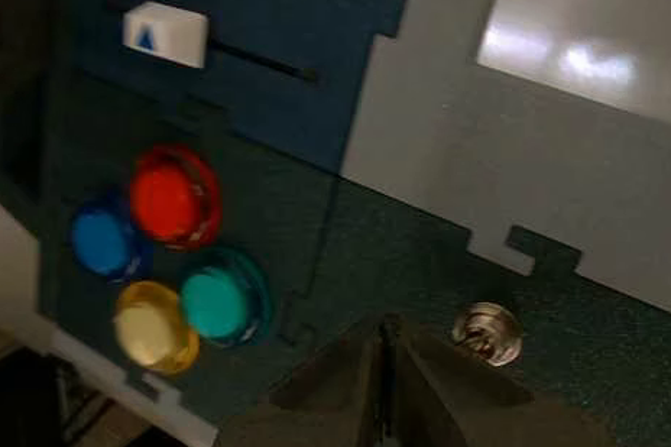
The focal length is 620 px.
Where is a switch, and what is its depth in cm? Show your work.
Location: (164, 28)
Opposite edges: (124, 22), (205, 42)
Size in pixels = sqrt((205 - 124)^2 + (42 - 22)^2) = 83 px
Real size: about 2.2 cm
Depth = focal length * real size / size in pixels = 620 * 2.2 / 83 = 16.4 cm
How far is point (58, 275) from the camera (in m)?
0.231
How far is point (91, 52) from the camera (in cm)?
19.6
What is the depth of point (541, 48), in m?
0.136
